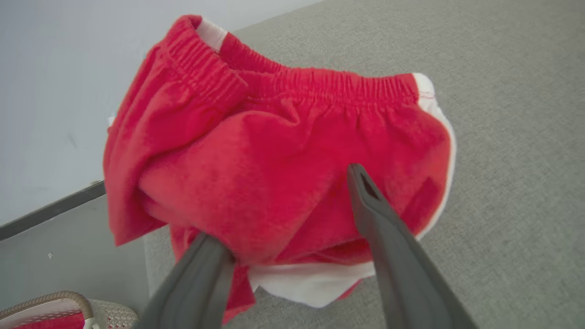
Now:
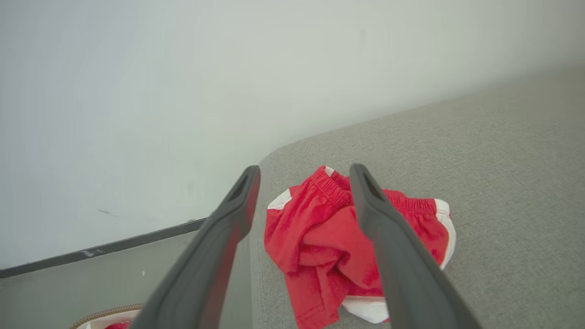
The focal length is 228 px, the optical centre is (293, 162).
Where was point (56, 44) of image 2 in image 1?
out of view
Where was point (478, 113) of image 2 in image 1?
out of view
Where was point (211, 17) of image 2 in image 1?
out of view
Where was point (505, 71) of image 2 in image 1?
out of view
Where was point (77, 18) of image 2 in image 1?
out of view
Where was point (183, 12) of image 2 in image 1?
out of view
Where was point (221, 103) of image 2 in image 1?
out of view
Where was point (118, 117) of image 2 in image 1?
out of view
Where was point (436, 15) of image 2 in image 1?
out of view
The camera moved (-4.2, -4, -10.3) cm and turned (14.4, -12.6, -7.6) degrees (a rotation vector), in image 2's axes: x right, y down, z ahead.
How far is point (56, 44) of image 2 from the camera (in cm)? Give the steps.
Match in image 1: out of view, so can't triangulate
Depth by eye: about 37.9 cm
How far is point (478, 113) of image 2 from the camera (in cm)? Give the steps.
Match in image 1: out of view, so can't triangulate
Depth by eye: about 34.5 cm
